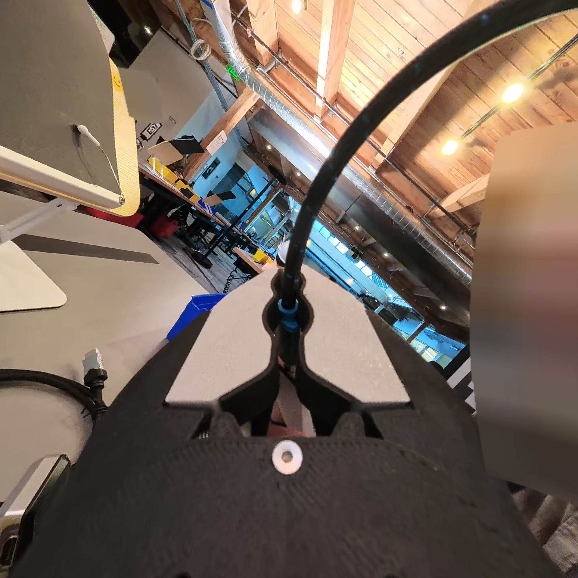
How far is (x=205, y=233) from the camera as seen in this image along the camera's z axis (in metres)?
4.906

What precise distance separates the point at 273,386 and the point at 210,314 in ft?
0.120

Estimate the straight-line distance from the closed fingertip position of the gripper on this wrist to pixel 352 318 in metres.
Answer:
0.062

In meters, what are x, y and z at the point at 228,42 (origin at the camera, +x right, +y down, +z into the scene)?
(-0.857, -3.496, 3.445)

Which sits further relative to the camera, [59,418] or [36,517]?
[59,418]

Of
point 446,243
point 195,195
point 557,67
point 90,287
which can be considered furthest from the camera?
point 446,243

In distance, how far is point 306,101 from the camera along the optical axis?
4.031m

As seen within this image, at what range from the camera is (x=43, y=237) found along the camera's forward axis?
0.460 meters

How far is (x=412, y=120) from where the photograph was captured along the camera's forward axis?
9.071ft

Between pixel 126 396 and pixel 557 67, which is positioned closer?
pixel 126 396

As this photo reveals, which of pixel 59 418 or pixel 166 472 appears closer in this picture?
pixel 166 472

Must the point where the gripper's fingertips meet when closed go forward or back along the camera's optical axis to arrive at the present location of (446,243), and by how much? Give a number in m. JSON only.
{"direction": "forward", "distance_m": 3.734}

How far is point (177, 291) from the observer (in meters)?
0.695

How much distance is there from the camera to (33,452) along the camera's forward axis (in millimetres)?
214

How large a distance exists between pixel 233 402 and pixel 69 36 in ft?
1.647

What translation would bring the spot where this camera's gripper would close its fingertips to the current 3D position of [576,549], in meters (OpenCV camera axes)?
(0.263, 0.250, 0.080)

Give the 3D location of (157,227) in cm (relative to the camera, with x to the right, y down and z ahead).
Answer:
(-181.1, -85.0, 334.9)

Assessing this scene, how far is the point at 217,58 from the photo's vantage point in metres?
4.759

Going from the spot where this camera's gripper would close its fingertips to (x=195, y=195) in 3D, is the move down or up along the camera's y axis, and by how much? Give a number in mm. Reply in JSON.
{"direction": "up", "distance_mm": 1244}

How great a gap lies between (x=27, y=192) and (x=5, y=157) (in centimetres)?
257.3

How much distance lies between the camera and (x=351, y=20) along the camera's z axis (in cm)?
272.8

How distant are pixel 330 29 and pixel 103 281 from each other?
3519mm

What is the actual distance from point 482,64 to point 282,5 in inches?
106.73

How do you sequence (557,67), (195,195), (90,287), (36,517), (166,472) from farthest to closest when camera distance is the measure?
(195,195) > (557,67) > (90,287) > (36,517) > (166,472)

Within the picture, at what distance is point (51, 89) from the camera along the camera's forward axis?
0.275 meters

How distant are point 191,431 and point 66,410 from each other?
30.9cm

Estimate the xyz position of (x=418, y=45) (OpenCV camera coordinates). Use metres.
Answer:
(1.308, -2.464, 2.452)
